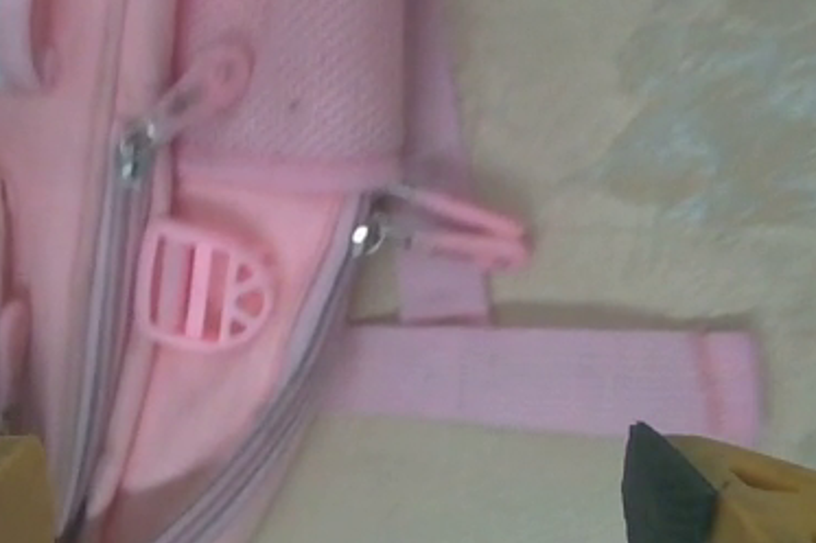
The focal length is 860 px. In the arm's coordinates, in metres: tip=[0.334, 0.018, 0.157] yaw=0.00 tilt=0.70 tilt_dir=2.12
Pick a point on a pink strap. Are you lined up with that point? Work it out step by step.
Pink strap: at (541, 377)
Spot straight below the gripper: (573, 354)
Offset right in the image ≈ -0.009 m
Offset up in the image ≈ -0.007 m
Image right, in the arm's axes = (cos(yaw), sin(yaw)) = (cos(0.00), sin(0.00)) = (1.000, 0.000)
Image up, in the arm's axes = (-sin(yaw), cos(yaw)) = (0.000, 1.000)
Move = offset right × image right + offset up × image up = -0.009 × (1.000, 0.000) + (-0.007) × (0.000, 1.000) = (-0.009, -0.007) m
Target = tip + move = (0.334, 0.018) + (-0.009, -0.007) = (0.325, 0.011) m
Distance to move = √((-0.009)² + (-0.007)²) = 0.011 m
Lined up (within 0.02 m)? 0.011 < 0.02, so yes
